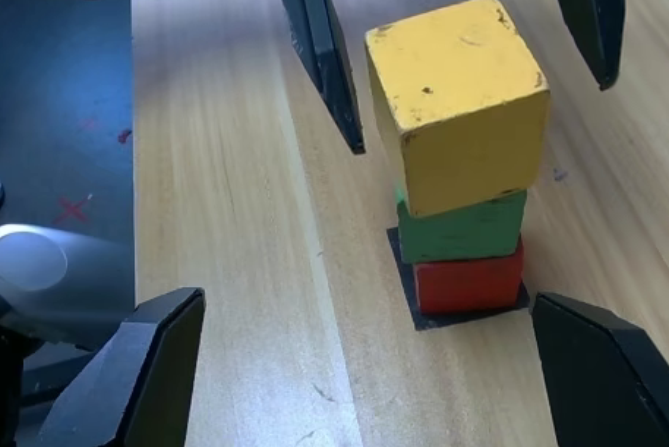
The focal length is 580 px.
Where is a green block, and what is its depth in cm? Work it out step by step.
Location: (482, 230)
Edges: (399, 225), (520, 228)
Apparent size = sqrt((520 - 399)^2 + (228 - 225)^2) = 121 px
Actual size: about 4.0 cm
Distance = focal length * actual size / apparent size = 580 * 4.0 / 121 = 19.2 cm
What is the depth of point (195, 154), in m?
0.31
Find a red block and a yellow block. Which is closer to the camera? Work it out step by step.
Red block: pixel (482, 283), depth: about 21.6 cm
Yellow block: pixel (460, 88), depth: about 15.2 cm
Compare the depths: 15.2 < 21.6
Closer: yellow block
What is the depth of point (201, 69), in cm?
34.7
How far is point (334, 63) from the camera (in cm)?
19.6
